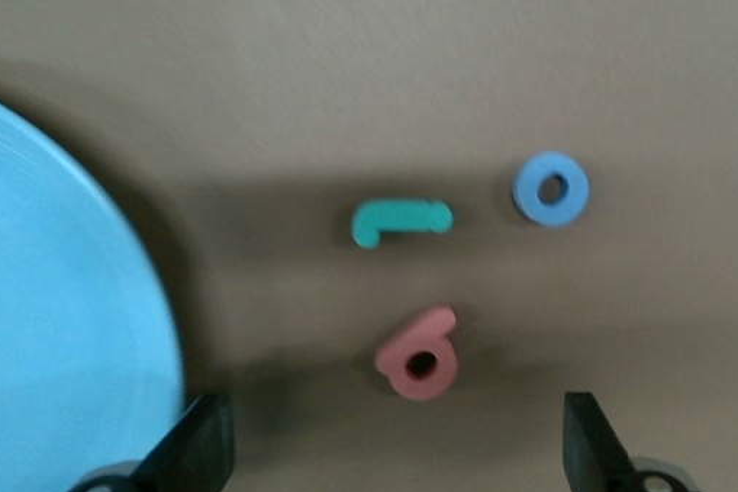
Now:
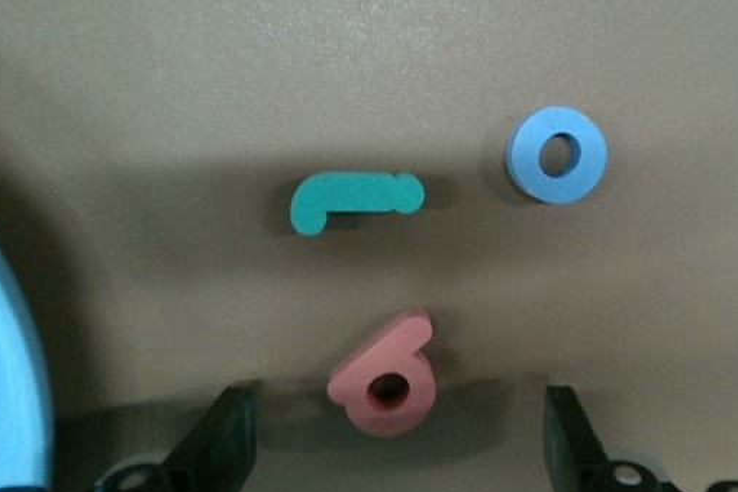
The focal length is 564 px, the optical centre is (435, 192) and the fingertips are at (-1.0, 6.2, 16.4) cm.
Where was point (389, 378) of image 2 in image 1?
[422, 355]
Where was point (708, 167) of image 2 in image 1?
[666, 199]
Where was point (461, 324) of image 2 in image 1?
[478, 313]
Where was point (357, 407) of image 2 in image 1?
[397, 377]
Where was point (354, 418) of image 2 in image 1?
[395, 385]
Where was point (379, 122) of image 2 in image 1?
[416, 157]
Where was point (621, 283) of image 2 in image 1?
[600, 287]
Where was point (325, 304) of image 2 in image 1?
[374, 297]
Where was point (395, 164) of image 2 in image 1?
[428, 192]
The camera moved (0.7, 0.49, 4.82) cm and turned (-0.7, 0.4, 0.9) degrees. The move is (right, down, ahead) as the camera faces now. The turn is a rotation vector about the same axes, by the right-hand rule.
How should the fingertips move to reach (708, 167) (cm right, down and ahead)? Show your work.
Match in image 1: (666, 199)
Lens distortion: small
Without the rotation = (666, 199) rotated by (0.7, -0.4, -0.9) degrees = (661, 189)
Parallax in x = 661 - 708 = -47 px
Pixels from centre = 661 - 435 = 226 px
Depth = (focal length * move right - pixels from centre * move ahead) / parallax = (564 * 0.7 - 226 * 4.82) / (-47) = (394.8 - 1089.32) / (-47) = -694.52 / (-47) = 14.8 cm
Right of the camera = (x - centre x) * depth / focal length = (708 - 435) * 14.8 / 564 = 7.2 cm
Down from the camera = (y - centre y) * depth / focal length = (167 - 192) * 14.8 / 564 = -0.7 cm
From the fingertips = (right, down, depth) - fingertips = (7.2, -0.7, 14.8) - (-1.0, 6.2, 16.4) = (8.2, -6.9, -1.6) cm
Would closing now pinch that exact spot? no
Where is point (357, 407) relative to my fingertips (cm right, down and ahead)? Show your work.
Match in image 1: (397, 377)
Lens distortion: small
Without the rotation = (397, 377) rotated by (0.7, -0.4, -0.9) degrees = (396, 370)
Parallax in x = 396 - 357 = 39 px
Pixels from centre = 396 - 435 = -39 px
Depth = (focal length * move right - pixels from centre * move ahead) / parallax = (564 * 0.7 - (-39) * 4.82) / 39 = (394.8 - (-187.98)) / 39 = 582.78 / 39 = 14.9 cm
Right of the camera = (x - centre x) * depth / focal length = (357 - 435) * 14.9 / 564 = -2.1 cm
Down from the camera = (y - centre y) * depth / focal length = (407 - 192) * 14.9 / 564 = 5.7 cm
From the fingertips = (right, down, depth) - fingertips = (-2.1, 5.7, 14.9) - (-1.0, 6.2, 16.4) = (-1.1, -0.5, -1.5) cm
Would closing now pinch that exact spot? yes
